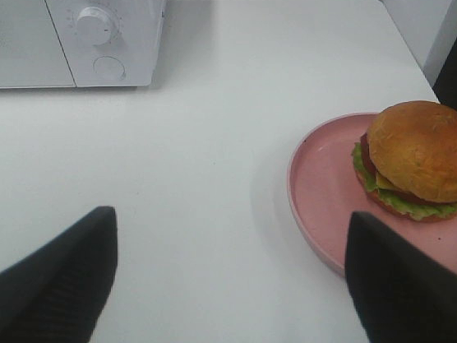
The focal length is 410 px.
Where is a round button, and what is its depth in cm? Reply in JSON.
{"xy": [108, 67], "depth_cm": 48.9}
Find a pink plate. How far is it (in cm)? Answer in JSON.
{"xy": [326, 192], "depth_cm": 41.0}
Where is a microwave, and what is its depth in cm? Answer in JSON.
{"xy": [66, 17], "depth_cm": 43.6}
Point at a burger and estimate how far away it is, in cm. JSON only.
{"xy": [422, 157], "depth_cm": 32.7}
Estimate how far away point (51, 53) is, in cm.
46.8
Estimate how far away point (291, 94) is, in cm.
51.2
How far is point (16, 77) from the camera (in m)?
0.49
